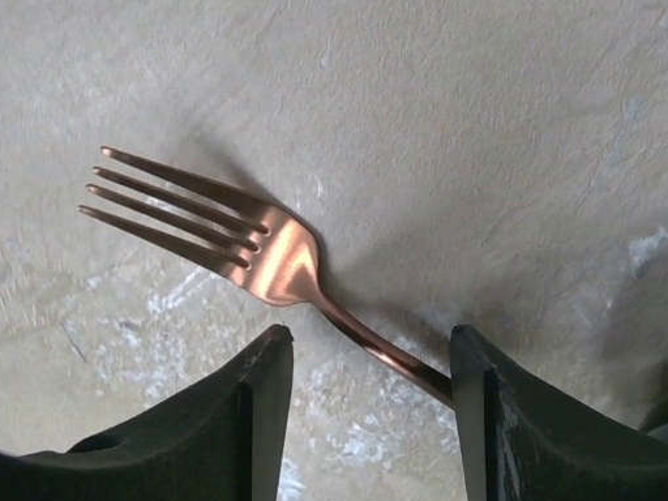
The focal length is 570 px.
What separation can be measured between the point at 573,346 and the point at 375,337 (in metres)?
0.052

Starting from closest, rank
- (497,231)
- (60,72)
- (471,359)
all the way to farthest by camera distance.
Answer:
(471,359), (497,231), (60,72)

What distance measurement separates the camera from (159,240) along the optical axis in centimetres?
16.4

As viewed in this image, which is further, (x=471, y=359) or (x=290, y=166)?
(x=290, y=166)

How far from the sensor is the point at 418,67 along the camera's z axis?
0.431 feet

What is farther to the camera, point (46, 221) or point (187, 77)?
point (46, 221)

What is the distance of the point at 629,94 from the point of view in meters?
0.120

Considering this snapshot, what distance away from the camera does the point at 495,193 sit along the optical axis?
135mm

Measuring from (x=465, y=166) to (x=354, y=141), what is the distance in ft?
0.091

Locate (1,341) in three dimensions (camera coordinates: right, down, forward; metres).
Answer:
(-0.112, 0.031, 0.198)

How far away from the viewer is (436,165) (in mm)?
137

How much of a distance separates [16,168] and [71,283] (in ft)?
0.121

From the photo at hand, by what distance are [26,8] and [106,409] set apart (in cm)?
12.2

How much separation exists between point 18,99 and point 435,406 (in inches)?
5.69

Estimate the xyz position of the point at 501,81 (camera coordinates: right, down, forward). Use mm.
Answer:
(38, -38, 127)

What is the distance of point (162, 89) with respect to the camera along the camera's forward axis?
152 mm

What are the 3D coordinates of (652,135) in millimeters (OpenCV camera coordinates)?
(70, -26, 121)

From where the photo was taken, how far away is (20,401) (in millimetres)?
205

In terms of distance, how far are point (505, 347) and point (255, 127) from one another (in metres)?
0.086

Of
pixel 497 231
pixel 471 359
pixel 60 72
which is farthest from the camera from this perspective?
pixel 60 72

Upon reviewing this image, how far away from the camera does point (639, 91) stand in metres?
0.119

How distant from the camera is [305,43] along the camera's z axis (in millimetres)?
137
